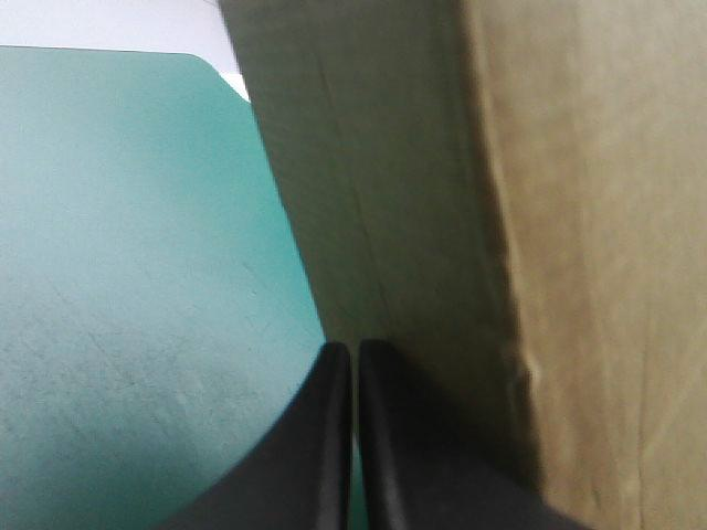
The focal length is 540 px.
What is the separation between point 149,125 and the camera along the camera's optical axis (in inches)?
20.34

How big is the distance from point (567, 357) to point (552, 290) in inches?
0.51

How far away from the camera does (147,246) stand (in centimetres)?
40.0

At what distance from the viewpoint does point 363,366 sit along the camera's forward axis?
0.340 feet

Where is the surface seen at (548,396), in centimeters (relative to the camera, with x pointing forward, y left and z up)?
(8.2, -3.0, -2.4)

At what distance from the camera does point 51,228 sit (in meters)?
0.38

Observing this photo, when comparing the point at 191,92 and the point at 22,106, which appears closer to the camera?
the point at 22,106

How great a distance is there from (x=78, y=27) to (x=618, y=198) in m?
0.76

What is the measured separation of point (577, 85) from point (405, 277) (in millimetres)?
41

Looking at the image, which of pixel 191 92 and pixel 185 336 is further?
pixel 191 92

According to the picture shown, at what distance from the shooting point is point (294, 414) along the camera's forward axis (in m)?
0.09

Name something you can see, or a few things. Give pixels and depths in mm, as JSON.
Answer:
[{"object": "brown board", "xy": [442, 221], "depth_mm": 78}]

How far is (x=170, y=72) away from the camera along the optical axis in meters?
0.61

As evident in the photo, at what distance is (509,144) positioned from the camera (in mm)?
66

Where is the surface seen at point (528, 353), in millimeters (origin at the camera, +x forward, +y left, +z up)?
(77, -25, -16)

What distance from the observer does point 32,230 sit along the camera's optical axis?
371mm

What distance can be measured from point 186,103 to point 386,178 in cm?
53.7
